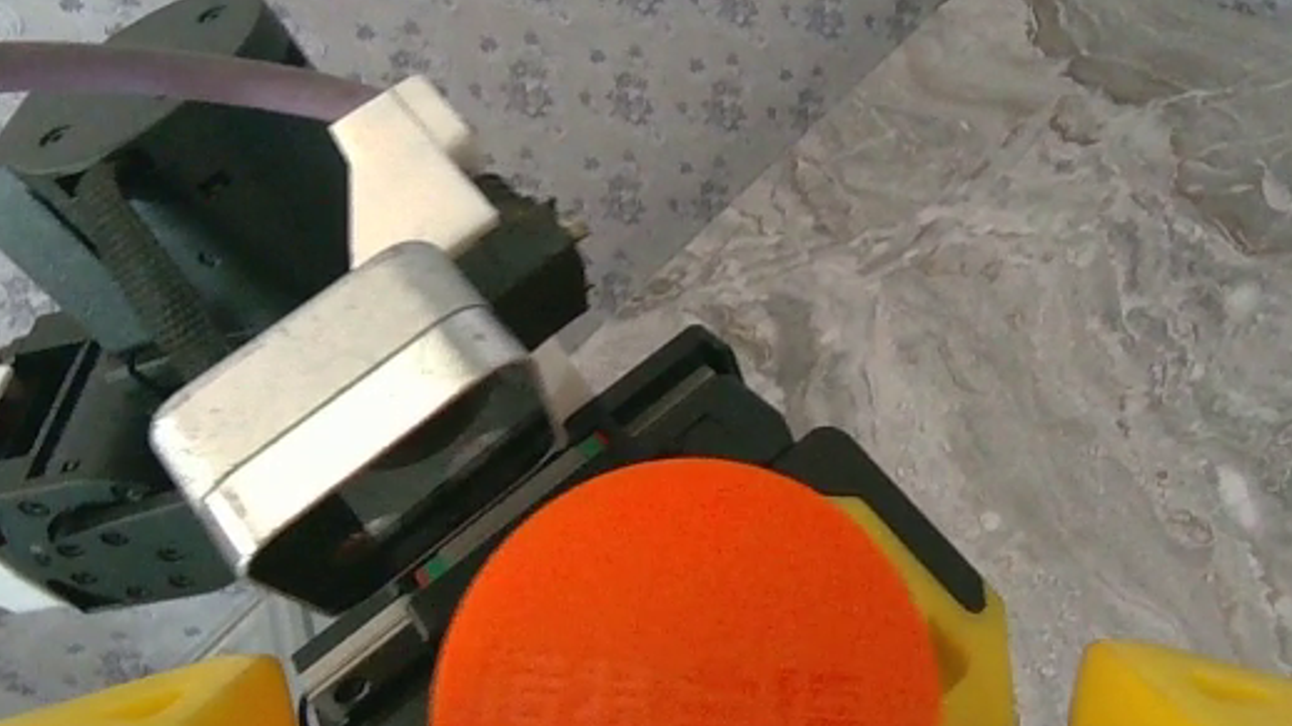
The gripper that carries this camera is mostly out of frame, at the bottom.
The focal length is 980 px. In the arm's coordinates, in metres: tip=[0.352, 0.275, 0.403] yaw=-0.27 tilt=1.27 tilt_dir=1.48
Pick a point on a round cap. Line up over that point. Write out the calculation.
Round cap: at (687, 687)
Going straight down, the gripper lands at: (682, 694)
Error right in the picture ≈ 0.002 m
Error up in the picture ≈ 0.000 m
Picture right, in the arm's axes = (cos(yaw), sin(yaw)) = (cos(-0.27), sin(-0.27)) = (0.964, -0.267)
Picture up, in the arm's axes = (-sin(yaw), cos(yaw)) = (0.267, 0.964)
Move = error right · picture right + error up · picture up = 0.002 · (0.964, -0.267) + 0.000 · (0.267, 0.964) = (0.002, -0.001) m
Goal = tip + move = (0.352, 0.275) + (0.002, -0.001) = (0.354, 0.274) m
Length of the move = √(0.002² + (-0.001)²) = 0.002 m
Lined up already (within 0.02 m)? 0.002 < 0.02, so yes
